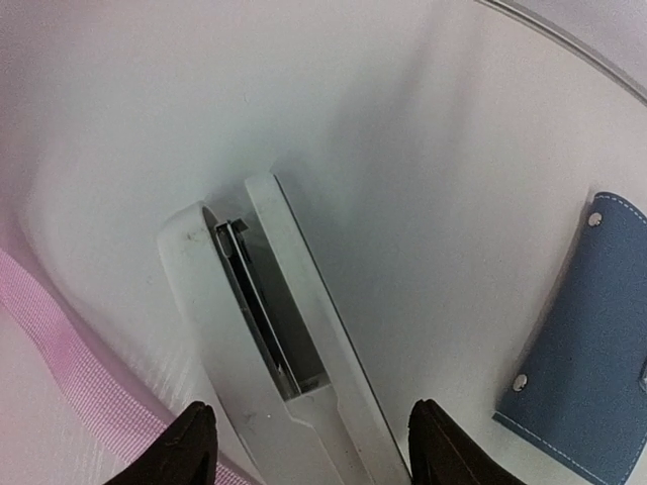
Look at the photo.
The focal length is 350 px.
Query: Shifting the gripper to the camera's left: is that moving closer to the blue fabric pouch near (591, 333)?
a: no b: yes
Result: a
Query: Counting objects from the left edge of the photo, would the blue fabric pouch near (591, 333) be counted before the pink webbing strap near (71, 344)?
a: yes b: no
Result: b
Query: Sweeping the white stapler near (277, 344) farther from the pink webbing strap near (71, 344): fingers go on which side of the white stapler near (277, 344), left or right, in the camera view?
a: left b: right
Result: a
